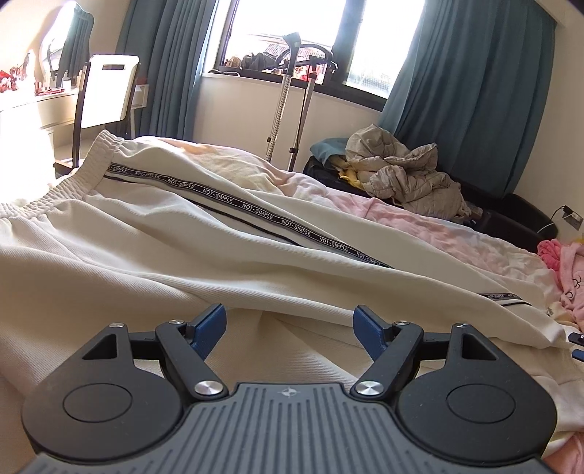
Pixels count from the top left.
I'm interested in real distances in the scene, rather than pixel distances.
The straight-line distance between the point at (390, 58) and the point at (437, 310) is 1.844m.
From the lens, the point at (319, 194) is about 0.532m away.
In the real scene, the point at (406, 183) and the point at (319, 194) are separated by 0.853m, point to point.
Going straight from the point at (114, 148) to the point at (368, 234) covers 0.389m.
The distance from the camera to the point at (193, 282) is 0.205m.
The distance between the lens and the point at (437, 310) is 0.291m.
